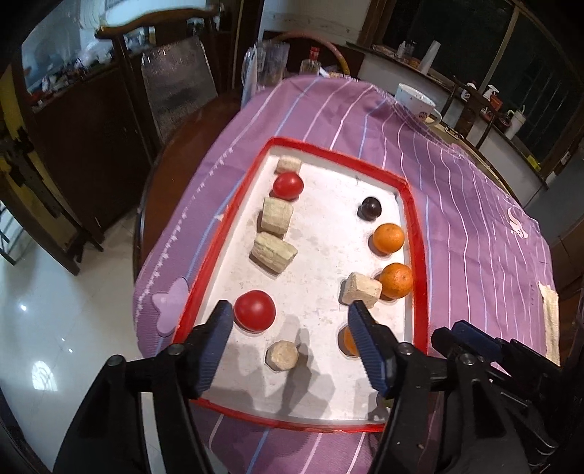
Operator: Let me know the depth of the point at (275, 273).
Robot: around 20 cm
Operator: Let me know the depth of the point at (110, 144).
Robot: around 68 cm
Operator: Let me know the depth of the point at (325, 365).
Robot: around 17 cm
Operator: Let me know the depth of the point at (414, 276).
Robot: around 21 cm
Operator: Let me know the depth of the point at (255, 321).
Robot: around 16 cm
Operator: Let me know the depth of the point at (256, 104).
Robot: around 30 cm
